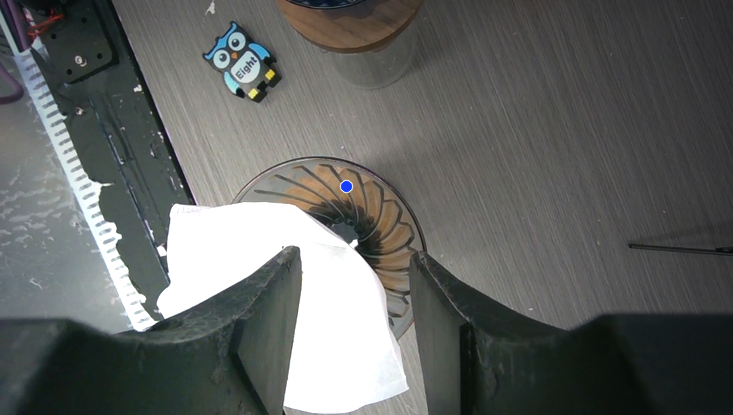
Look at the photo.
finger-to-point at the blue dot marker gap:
5.3 centimetres.
